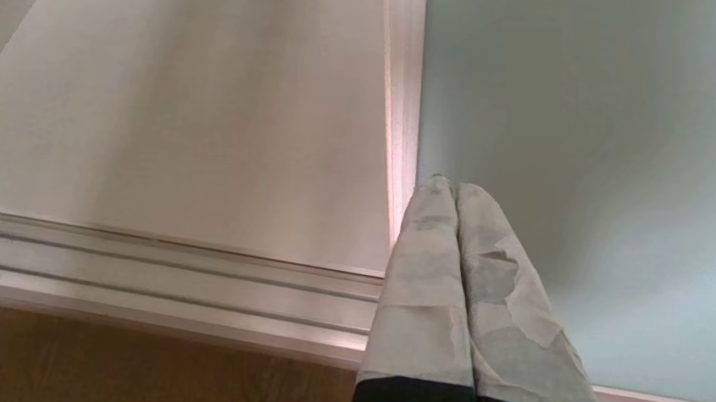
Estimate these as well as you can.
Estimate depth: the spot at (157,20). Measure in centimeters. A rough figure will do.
roughly 87 centimeters

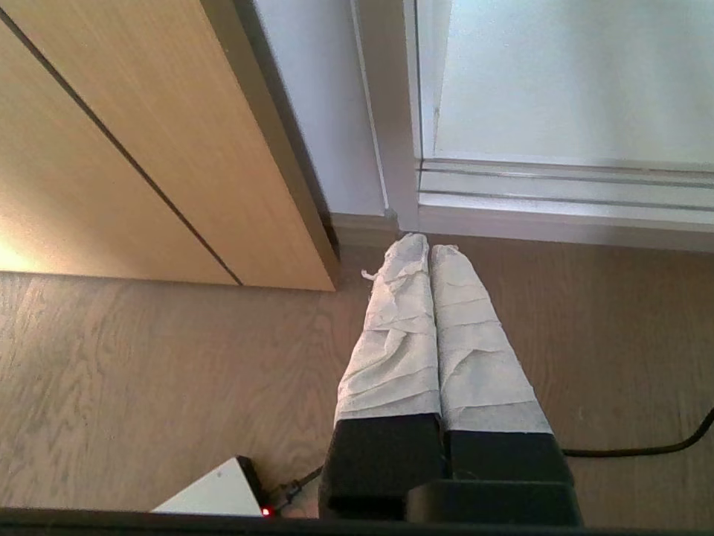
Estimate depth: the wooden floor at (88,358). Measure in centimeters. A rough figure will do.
roughly 77 centimeters

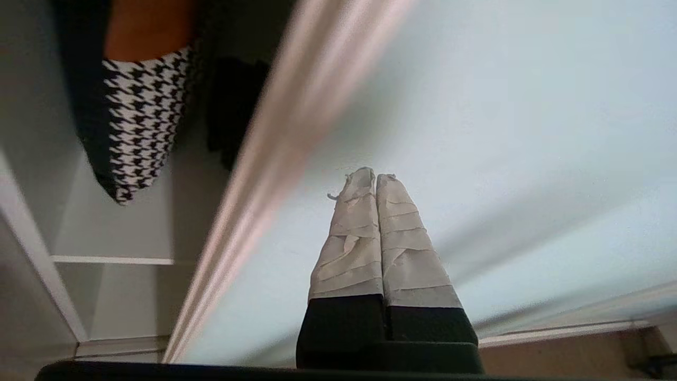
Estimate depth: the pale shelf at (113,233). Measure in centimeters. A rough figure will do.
roughly 48 centimeters

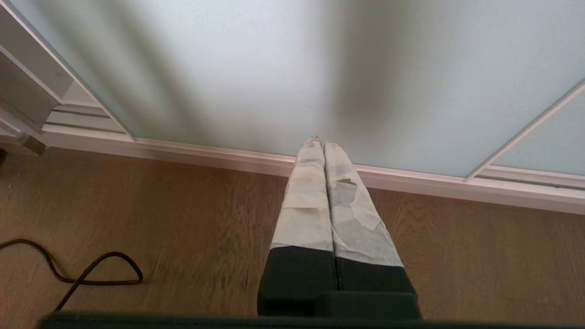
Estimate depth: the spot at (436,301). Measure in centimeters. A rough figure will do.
roughly 67 centimeters

